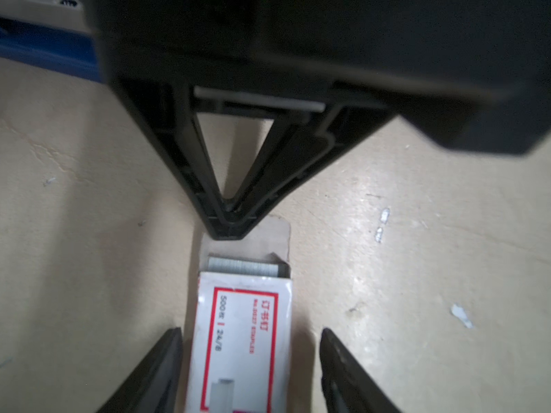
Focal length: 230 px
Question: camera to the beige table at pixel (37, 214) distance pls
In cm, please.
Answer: 10.0 centimeters.

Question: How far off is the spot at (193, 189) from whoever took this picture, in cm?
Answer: Maybe 6.9 centimeters.

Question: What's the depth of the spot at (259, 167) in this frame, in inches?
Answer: About 3.5 inches.

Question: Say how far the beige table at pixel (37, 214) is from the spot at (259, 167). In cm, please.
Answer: Approximately 11.3 centimeters.

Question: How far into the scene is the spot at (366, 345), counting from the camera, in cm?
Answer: 11.2 centimeters from the camera.

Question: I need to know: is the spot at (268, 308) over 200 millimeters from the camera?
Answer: nope

